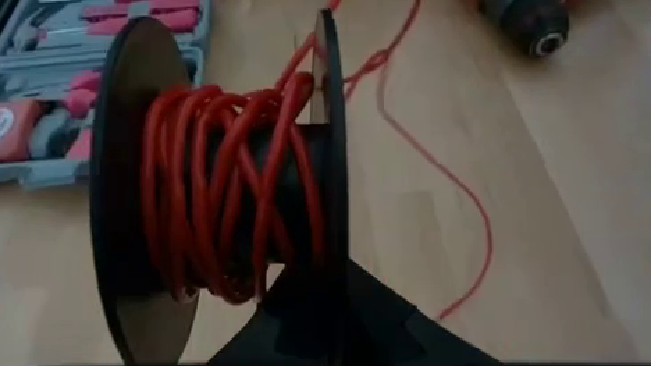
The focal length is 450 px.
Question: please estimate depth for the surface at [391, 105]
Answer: About 0.377 metres

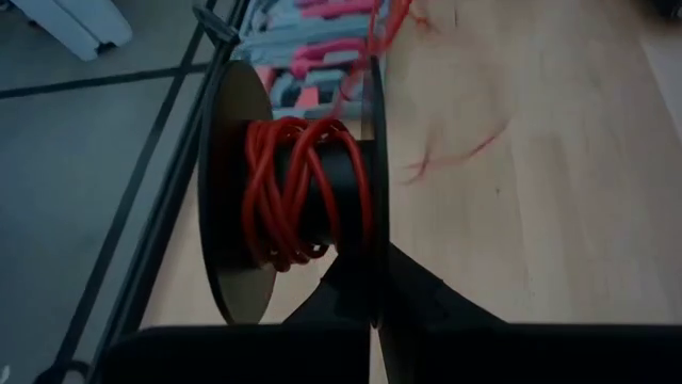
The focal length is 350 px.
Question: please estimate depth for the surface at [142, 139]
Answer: About 1.695 metres

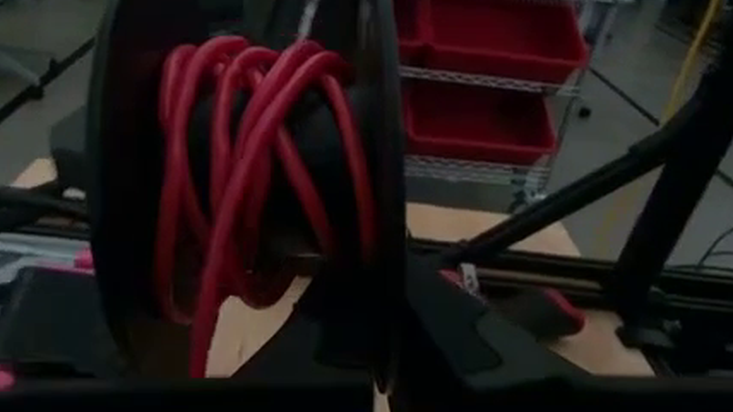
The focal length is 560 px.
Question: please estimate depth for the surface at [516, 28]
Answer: About 1.983 metres

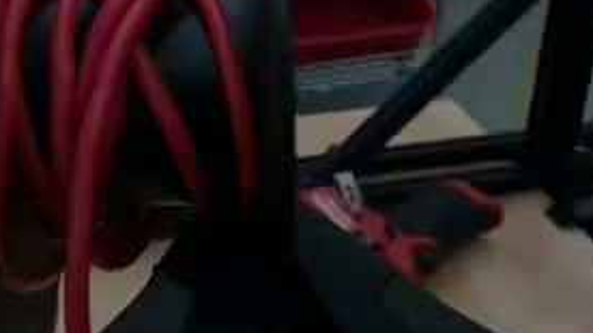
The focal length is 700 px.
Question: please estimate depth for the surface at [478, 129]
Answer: About 0.758 metres

